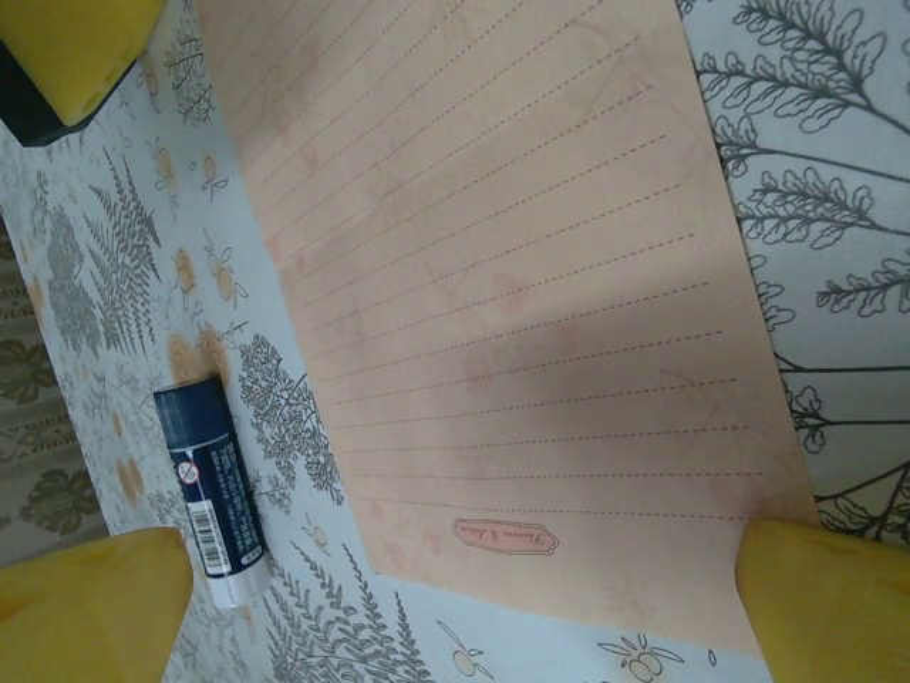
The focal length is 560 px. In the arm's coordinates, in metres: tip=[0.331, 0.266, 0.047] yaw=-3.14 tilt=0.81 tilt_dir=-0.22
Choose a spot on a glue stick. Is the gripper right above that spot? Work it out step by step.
Glue stick: at (194, 413)
Spot straight below the gripper: (577, 481)
Offset right in the image ≈ -0.169 m
Offset up in the image ≈ -0.029 m (as if seen from straight overhead; perspective puts the point's pixel above the landing spot)
Image right, in the arm's axes = (cos(yaw), sin(yaw)) = (cos(-3.14), sin(-3.14)) = (-1.000, -0.002)
Image up, in the arm's axes = (-sin(yaw), cos(yaw)) = (0.002, -1.000)
Move = offset right × image right + offset up × image up = -0.169 × (-1.000, -0.002) + (-0.029) × (0.002, -1.000) = (0.169, 0.029) m
New position = tip + move = (0.331, 0.266) + (0.169, 0.029) = (0.500, 0.295) m
Length of the move = √(0.169² + 0.029²) = 0.171 m
Lined up (within 0.02 m)? 0.171 ≥ 0.02, so no
